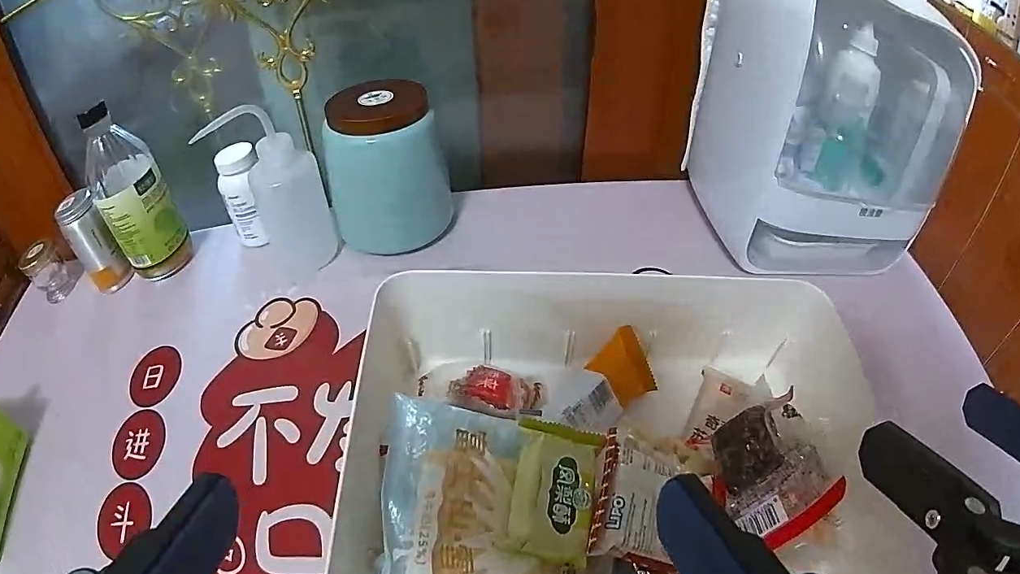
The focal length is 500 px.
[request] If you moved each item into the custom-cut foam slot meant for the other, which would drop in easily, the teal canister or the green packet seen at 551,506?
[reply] the green packet
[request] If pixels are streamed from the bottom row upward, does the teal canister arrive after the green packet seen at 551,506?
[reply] yes
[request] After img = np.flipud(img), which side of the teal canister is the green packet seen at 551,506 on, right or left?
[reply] right
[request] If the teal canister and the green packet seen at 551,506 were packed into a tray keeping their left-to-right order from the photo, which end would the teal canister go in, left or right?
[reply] left
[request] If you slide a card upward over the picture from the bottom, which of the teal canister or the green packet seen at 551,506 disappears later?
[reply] the teal canister
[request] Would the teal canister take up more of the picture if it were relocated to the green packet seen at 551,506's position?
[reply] yes
